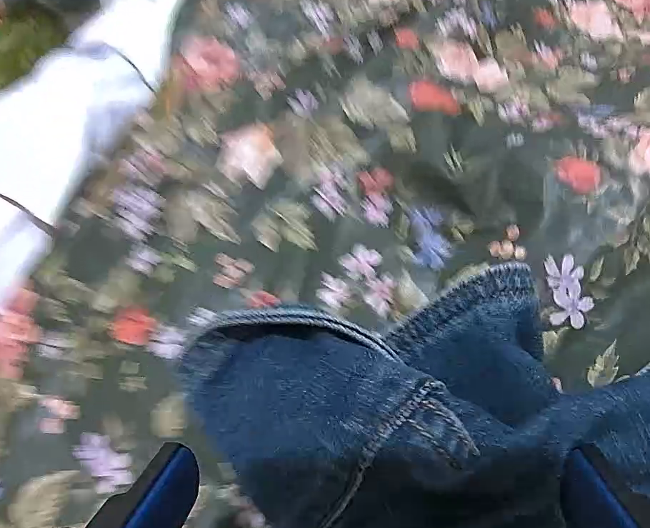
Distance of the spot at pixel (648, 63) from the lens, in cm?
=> about 21.3cm
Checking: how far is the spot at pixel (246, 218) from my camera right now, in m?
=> about 0.201m
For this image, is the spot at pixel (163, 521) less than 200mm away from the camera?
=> yes
